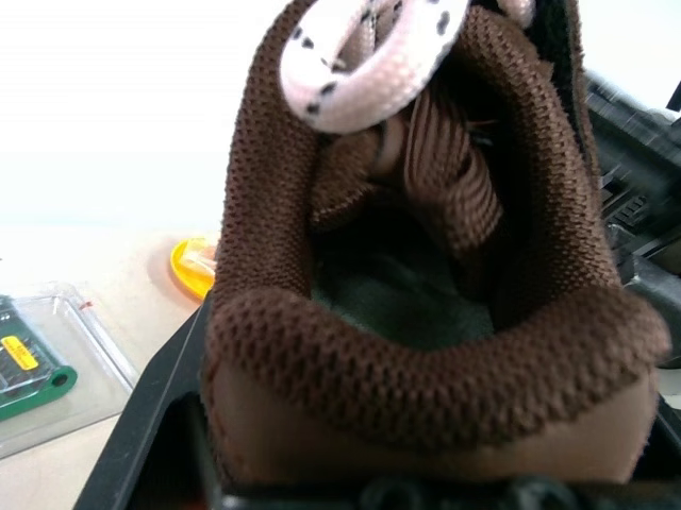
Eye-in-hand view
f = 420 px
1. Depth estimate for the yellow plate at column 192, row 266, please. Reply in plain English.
The distance between the lens and the yellow plate at column 192, row 266 is 0.508 metres.
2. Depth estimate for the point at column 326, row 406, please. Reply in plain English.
The distance between the lens and the point at column 326, row 406 is 0.061 metres.
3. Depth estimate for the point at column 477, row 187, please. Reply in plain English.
The distance between the lens and the point at column 477, row 187 is 0.063 metres.
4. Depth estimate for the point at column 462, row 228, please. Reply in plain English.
The distance between the lens and the point at column 462, row 228 is 0.064 metres.
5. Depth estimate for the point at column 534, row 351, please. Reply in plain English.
The distance between the lens and the point at column 534, row 351 is 0.063 metres.
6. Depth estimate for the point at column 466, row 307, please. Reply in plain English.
The distance between the lens and the point at column 466, row 307 is 0.084 metres.
